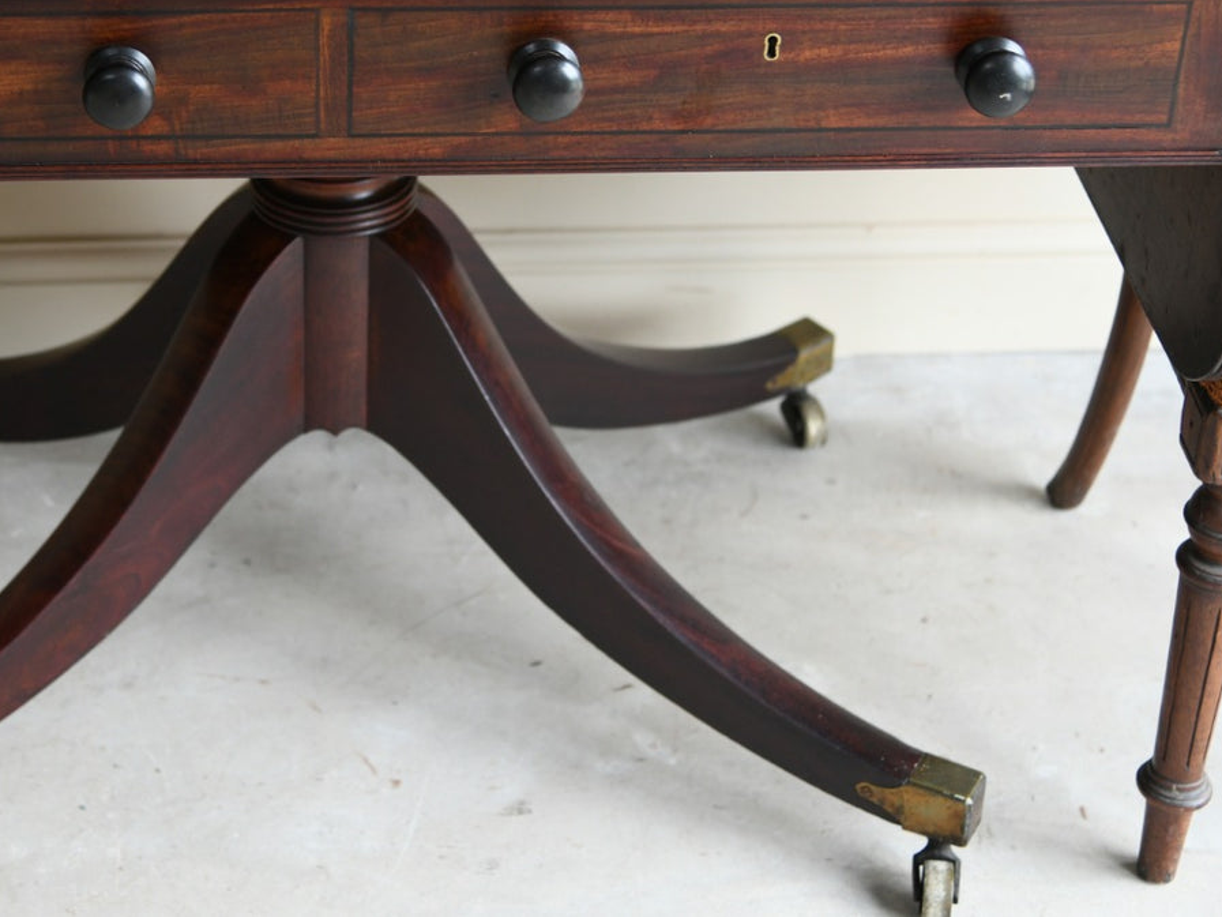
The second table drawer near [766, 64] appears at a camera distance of 1.65 meters.
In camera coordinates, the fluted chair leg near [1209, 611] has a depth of 1.87 meters.
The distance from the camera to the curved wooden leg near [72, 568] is 1.93 meters.
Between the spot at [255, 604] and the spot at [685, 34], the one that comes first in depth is the spot at [685, 34].
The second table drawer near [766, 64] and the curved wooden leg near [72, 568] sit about 0.53 meters from each other.
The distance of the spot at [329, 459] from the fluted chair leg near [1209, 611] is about 0.64 meters.
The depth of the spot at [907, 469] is 2.27 meters.
